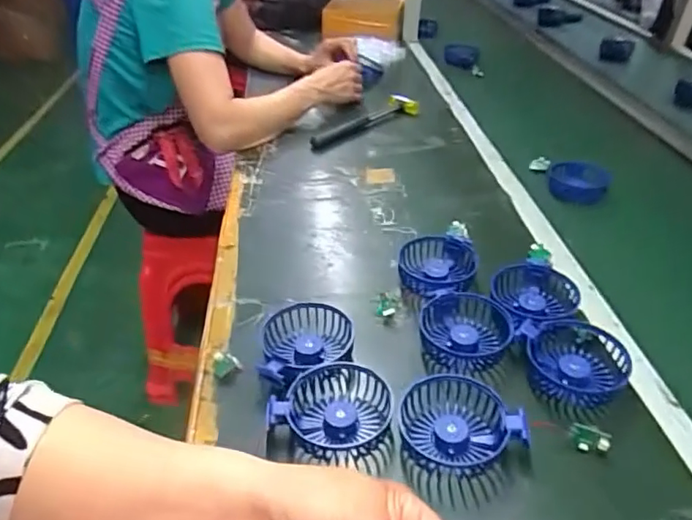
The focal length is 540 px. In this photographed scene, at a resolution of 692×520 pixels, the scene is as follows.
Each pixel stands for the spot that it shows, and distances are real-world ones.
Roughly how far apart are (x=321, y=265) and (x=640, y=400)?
36.0 centimetres

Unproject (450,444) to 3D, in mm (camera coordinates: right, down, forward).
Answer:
(86, 151, 436)

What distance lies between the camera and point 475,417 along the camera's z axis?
46.1 cm

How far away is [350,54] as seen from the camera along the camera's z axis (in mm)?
1017

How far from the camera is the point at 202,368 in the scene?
0.524 metres

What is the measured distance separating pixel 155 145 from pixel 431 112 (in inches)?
19.55

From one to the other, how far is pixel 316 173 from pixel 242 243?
0.629 feet

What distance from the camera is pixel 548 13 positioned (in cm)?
165.9

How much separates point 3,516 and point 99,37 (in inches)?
30.11

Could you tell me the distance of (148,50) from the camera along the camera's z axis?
828 mm

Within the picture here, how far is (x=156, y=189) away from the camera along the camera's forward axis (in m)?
0.976

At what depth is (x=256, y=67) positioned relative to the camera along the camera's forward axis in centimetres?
116.0

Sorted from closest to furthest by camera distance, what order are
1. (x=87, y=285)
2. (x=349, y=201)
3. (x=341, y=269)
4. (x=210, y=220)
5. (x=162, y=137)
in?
(x=341, y=269) → (x=349, y=201) → (x=162, y=137) → (x=210, y=220) → (x=87, y=285)

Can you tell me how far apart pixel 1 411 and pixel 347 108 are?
0.792 metres

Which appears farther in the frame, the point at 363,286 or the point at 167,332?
the point at 167,332

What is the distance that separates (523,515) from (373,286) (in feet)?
0.930

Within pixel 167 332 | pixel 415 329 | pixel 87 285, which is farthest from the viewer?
pixel 87 285

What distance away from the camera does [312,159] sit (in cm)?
86.0

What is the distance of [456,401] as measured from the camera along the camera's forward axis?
0.475 m

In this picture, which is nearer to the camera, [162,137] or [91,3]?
[91,3]

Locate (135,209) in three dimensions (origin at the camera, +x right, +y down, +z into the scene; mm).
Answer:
(-423, -102, 1108)

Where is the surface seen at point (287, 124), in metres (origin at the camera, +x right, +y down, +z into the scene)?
(-0.101, -0.234, 0.958)

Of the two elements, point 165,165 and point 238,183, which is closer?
point 238,183
